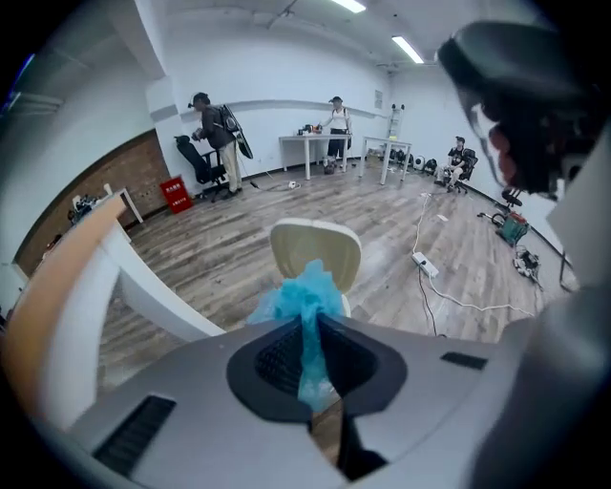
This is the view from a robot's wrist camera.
The point at (x=381, y=221) sits 1.4 m from the camera.
Measured from the camera, the point at (x=397, y=192) is 2.1 m away.
When the point at (x=420, y=131) and the point at (x=293, y=141) are compared by distance to the camera, the closer is the point at (x=293, y=141).
The depth of the point at (x=212, y=136) is 1.4 m.
The distance from the camera to the point at (x=239, y=277) is 0.9 m.
The distance separating the point at (x=293, y=141) and the point at (x=212, y=136) is roughly 1.9 m.
Seen from the camera, the point at (x=182, y=181) lies at a depth of 1.7 m.
